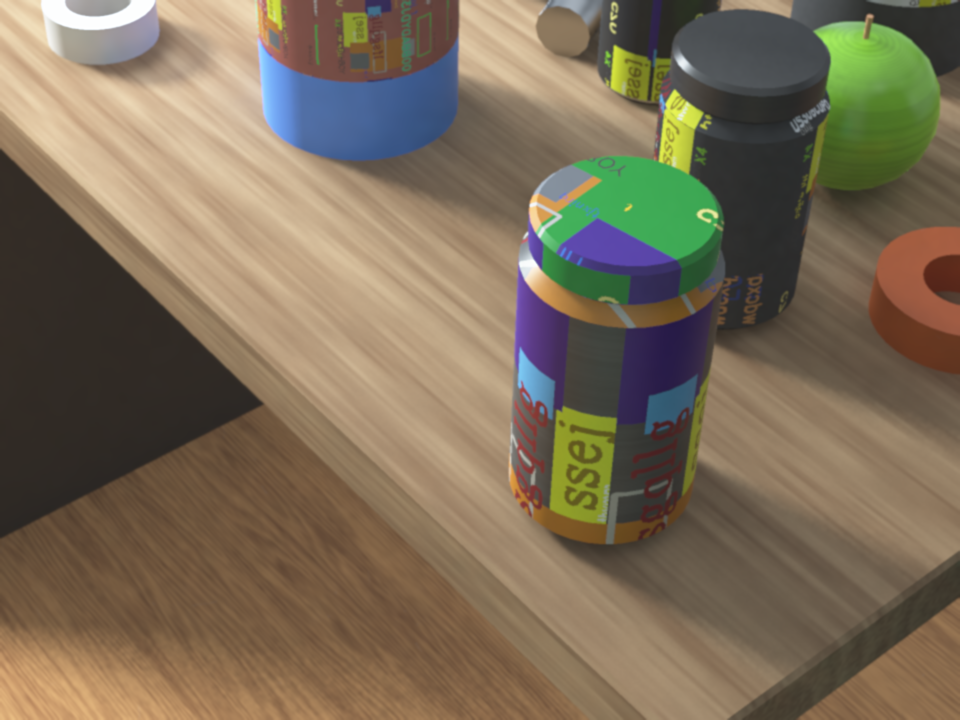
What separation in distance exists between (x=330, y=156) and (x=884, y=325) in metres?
0.248

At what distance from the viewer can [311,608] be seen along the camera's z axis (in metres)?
1.692

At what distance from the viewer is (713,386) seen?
25.46 inches

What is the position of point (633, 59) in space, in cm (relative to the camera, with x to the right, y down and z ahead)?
(6.8, -13.4, 76.8)

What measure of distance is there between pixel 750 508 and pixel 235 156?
0.939 ft

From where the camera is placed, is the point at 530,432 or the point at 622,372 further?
the point at 530,432

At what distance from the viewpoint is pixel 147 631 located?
166.6cm

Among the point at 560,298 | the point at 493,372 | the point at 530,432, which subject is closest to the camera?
the point at 560,298

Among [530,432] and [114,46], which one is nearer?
[530,432]

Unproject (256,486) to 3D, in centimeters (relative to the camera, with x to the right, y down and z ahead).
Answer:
(-23.5, 13.3, 181.2)

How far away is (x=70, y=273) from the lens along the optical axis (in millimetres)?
1618

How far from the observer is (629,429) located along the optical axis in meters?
0.543

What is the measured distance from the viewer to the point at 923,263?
2.210 feet

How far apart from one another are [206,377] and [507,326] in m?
1.188

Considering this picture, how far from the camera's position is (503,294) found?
2.244ft

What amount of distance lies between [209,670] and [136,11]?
37.60 inches

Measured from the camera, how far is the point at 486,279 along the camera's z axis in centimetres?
69.1

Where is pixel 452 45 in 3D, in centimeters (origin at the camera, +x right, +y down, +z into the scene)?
(-1.2, -13.6, 74.3)

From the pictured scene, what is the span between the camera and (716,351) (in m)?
0.661

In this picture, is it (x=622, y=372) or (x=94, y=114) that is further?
(x=94, y=114)

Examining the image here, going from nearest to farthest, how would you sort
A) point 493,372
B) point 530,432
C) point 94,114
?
point 530,432 < point 493,372 < point 94,114

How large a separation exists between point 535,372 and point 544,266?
0.041 m

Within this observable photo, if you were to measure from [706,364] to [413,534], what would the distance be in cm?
13.3
